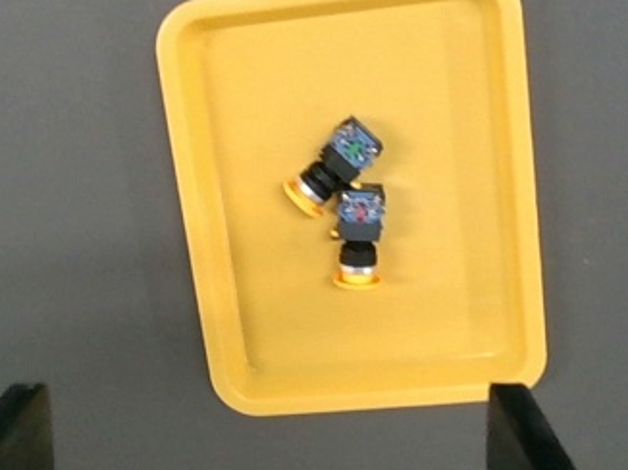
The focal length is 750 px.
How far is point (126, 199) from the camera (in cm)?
61.2
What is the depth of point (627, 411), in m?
0.603
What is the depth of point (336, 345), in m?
0.617
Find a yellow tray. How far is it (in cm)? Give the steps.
Location: (453, 68)
Edges: (181, 216), (536, 176)
Size in pixels = √((536 - 181)² + (216 - 176)²) = 357 px
Physical size ≈ 26.8 cm
Distance = focal length · physical size / size in pixels = 750 · 26.8 / 357 = 56.3 cm
